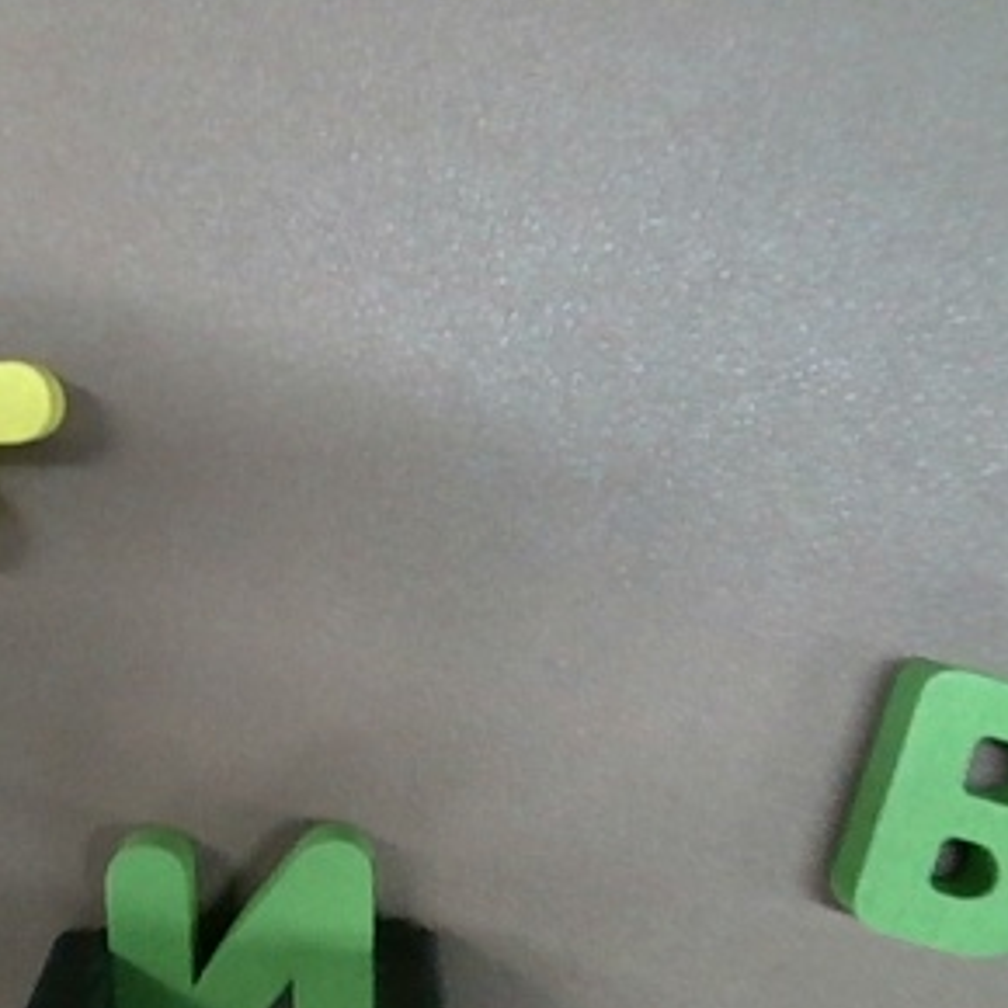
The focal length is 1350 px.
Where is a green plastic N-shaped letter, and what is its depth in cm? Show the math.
Position in the image: (300, 940)
Edge pixels: (117, 972), (375, 967)
Span in the image = √((375 - 117)² + (972 - 967)²) = 258 px
Actual span ≈ 2.8 cm
Depth = focal length × actual span / span in the image = 1350 × 2.8 / 258 = 14.7 cm
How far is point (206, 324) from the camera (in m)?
0.149
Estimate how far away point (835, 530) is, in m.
0.152
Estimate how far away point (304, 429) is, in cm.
15.0
